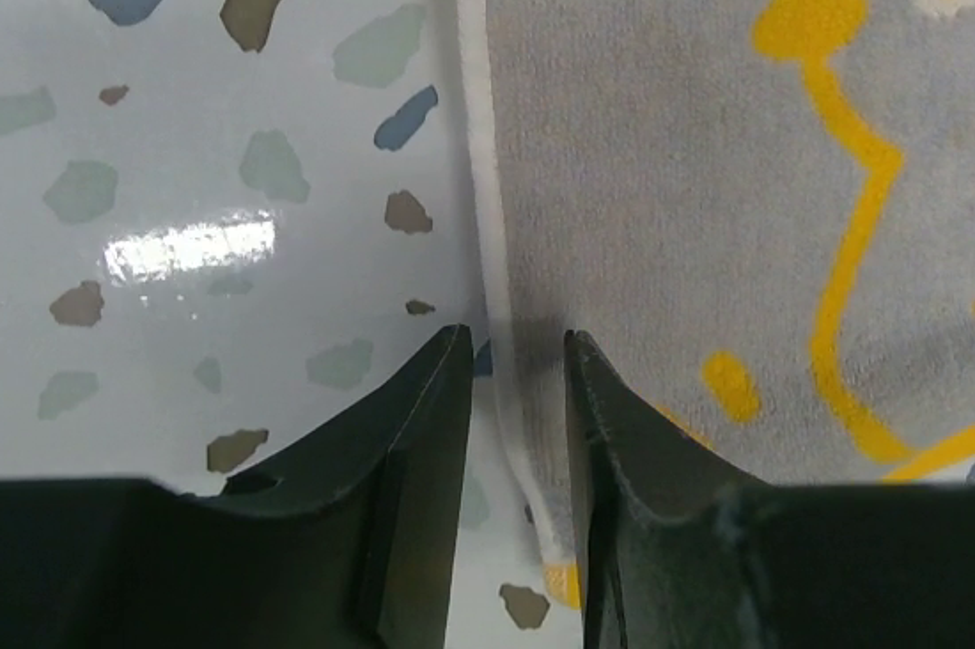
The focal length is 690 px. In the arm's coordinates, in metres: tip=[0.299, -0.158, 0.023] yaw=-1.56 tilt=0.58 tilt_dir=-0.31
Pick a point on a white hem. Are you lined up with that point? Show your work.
White hem: at (490, 206)
Spot straight below the gripper: (508, 325)
Error right in the image ≈ -0.004 m
Error up in the image ≈ 0.028 m
Image right, in the arm's axes = (cos(yaw), sin(yaw)) = (cos(-1.56), sin(-1.56)) = (0.011, -1.000)
Image up, in the arm's axes = (-sin(yaw), cos(yaw)) = (1.000, 0.011)
Move = error right × image right + error up × image up = -0.004 × (0.011, -1.000) + 0.028 × (1.000, 0.011) = (0.028, 0.004) m
Target = tip + move = (0.299, -0.158) + (0.028, 0.004) = (0.327, -0.154) m
Length of the move = √(0.028² + 0.004²) = 0.028 m
Lined up (within 0.02 m)? 0.028 ≥ 0.02, so no
